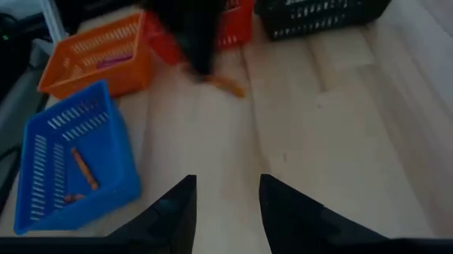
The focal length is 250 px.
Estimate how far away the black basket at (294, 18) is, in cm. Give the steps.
Physical size ≈ 13.1 cm
Edges: (262, 20), (372, 20)
Size in pixels = 372 - 262 = 110 px
Distance = focal length * physical size / size in pixels = 250 * 13.1 / 110 = 29.8 cm
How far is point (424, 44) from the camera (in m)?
0.26
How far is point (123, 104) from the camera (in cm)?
35.7
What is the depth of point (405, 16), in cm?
28.6
